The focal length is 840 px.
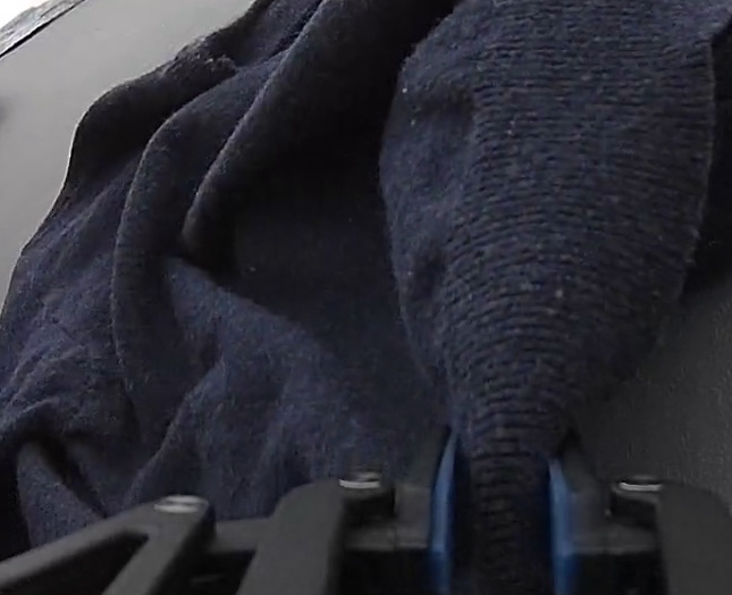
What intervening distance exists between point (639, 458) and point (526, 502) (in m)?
0.102

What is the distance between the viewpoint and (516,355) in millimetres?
126

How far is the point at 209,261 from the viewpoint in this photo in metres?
0.285

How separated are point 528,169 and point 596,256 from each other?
0.73 inches

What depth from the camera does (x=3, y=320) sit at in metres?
0.400

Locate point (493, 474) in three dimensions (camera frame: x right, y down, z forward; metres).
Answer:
(0.018, 0.026, 0.122)

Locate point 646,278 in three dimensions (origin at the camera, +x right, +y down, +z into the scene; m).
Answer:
(0.044, -0.003, 0.129)

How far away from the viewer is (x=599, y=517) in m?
0.096

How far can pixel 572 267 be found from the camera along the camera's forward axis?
5.02 inches

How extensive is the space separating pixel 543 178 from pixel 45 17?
74.4 centimetres

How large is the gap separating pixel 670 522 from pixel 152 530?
0.056m

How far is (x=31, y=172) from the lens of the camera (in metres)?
0.562

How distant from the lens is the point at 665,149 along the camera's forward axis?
13.0 centimetres

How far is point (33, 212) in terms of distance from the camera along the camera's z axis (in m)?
0.521

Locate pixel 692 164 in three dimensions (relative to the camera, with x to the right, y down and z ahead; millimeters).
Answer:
(53, -22, 131)

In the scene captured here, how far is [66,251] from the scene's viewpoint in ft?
1.287
